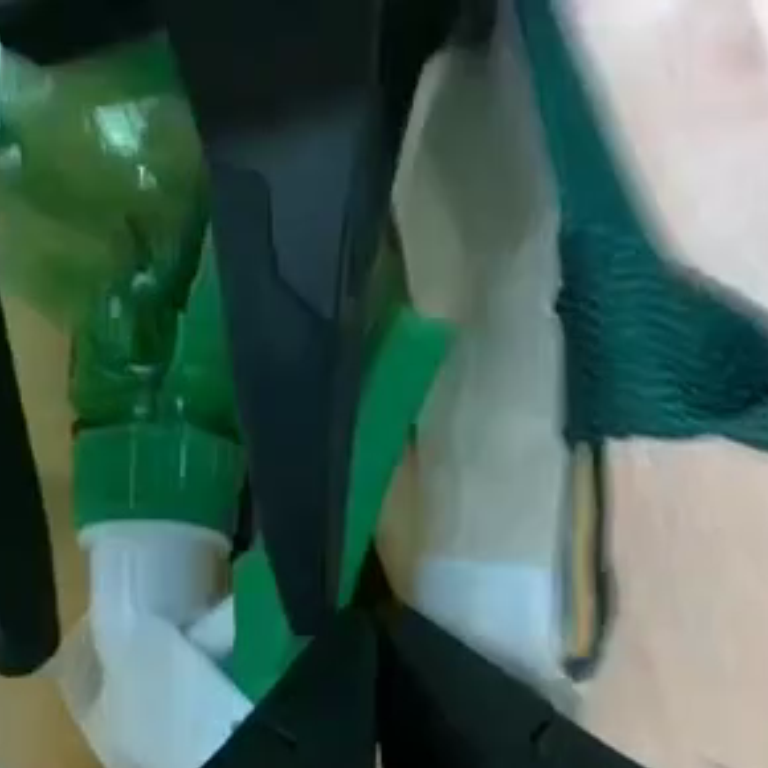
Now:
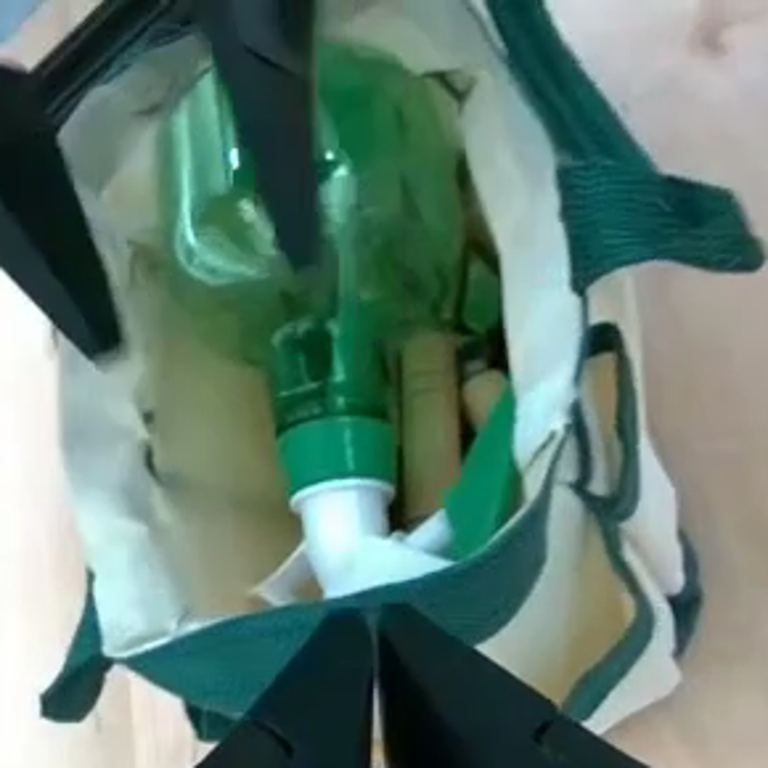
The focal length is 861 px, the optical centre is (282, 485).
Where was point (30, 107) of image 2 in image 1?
moved
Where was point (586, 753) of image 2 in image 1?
on the gripper
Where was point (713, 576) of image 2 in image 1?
hidden
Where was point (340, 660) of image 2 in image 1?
on the gripper
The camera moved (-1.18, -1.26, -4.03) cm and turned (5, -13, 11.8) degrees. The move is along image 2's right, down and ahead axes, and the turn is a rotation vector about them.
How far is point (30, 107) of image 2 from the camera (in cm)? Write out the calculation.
Same point in image 1: it moved, so can't triangulate
Depth ≈ 18.8 cm
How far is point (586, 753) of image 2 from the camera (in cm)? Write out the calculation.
Same point in image 1: it moves with the camera, so can't triangulate
Depth ≈ 6.7 cm
